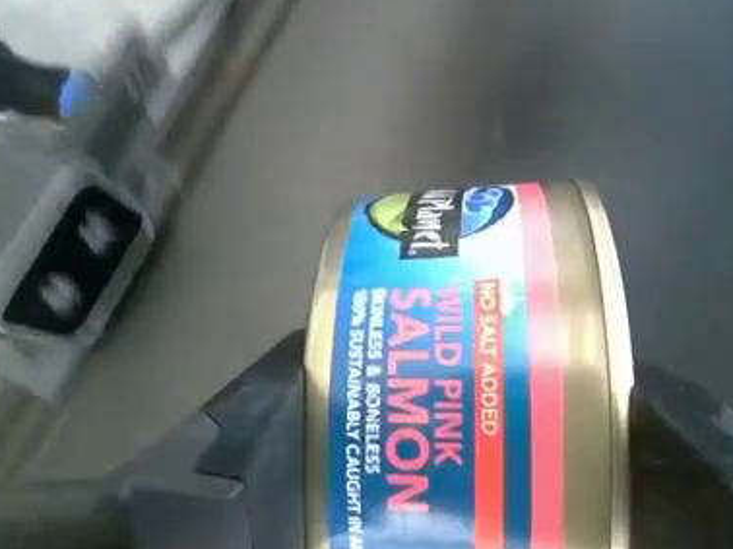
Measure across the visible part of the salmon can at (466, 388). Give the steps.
True size ≈ 4.1 cm
Opposite edges: (309, 388), (629, 388)
Size in pixels = 629 − 309 = 320 px
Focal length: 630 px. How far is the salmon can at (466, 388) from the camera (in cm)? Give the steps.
Depth = focal length × true size ÷ size in pixels = 630 × 4.1 ÷ 320 = 8.1 cm
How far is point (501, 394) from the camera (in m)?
0.080
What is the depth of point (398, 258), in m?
0.092
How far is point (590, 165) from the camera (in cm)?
20.5
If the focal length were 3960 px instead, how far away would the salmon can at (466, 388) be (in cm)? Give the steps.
Depth = focal length × true size ÷ size in pixels = 3960 × 4.1 ÷ 320 = 50.7 cm
